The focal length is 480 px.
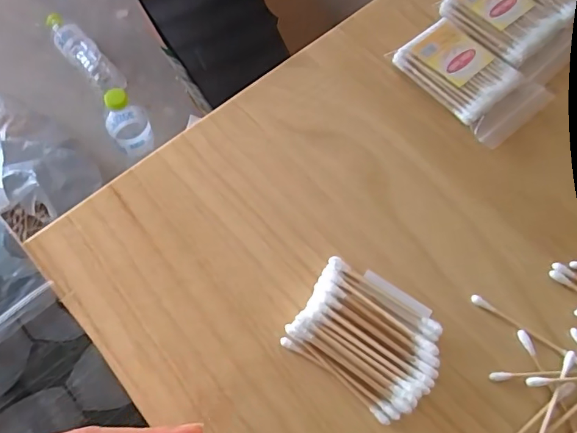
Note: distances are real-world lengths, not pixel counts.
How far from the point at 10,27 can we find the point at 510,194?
1051 mm

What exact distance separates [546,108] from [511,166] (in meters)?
0.054

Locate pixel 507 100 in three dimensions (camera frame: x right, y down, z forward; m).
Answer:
(0.143, -0.076, 0.314)

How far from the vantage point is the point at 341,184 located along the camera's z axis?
303mm

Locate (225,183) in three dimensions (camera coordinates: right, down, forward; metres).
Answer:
(-0.040, -0.021, 0.300)

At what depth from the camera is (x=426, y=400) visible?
250 mm

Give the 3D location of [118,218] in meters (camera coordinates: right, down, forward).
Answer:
(-0.102, 0.001, 0.287)

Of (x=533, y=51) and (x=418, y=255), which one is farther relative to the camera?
(x=533, y=51)

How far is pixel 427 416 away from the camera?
0.812 feet

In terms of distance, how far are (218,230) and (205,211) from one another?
15 mm

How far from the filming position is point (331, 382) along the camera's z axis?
252 millimetres

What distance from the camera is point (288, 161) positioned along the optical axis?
0.308 meters

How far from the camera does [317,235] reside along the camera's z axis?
289 mm

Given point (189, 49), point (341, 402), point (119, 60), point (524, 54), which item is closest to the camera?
point (341, 402)

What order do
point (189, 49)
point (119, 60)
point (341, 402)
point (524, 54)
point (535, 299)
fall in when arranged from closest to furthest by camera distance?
point (341, 402) → point (535, 299) → point (524, 54) → point (189, 49) → point (119, 60)

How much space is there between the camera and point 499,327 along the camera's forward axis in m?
0.268

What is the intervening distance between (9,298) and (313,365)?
16.9 cm

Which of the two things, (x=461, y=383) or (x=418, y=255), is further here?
(x=418, y=255)

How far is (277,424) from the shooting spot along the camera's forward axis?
244 mm

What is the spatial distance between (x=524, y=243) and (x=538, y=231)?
0.012m

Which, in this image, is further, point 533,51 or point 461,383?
point 533,51

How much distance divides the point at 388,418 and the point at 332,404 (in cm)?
2.9

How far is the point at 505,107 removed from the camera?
0.312 m
